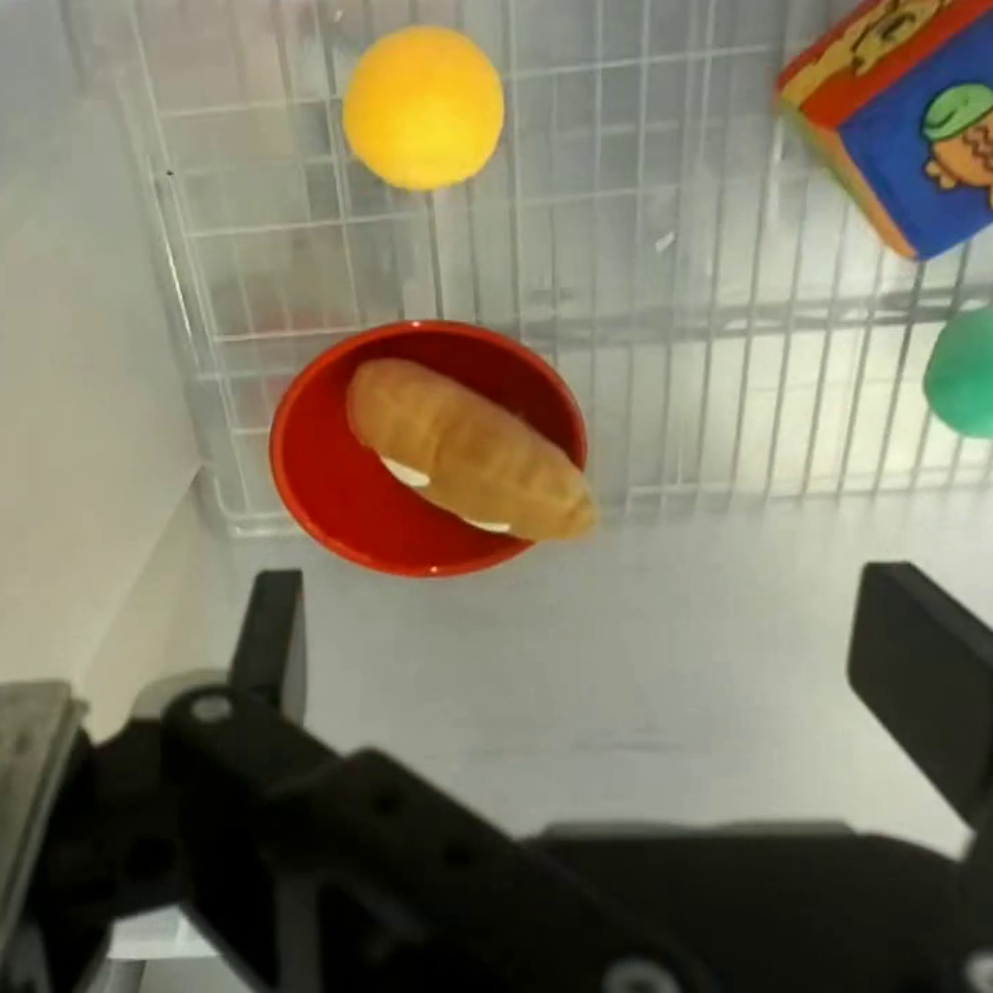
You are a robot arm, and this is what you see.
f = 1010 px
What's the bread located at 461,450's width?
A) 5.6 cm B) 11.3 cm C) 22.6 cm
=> A)
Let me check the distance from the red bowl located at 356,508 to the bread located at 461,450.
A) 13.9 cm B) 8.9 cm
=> B)
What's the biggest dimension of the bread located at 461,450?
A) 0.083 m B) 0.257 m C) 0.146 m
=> C)
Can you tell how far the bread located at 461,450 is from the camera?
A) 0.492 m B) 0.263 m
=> A)
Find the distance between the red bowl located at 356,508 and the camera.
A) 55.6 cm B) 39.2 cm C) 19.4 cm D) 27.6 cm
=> A)
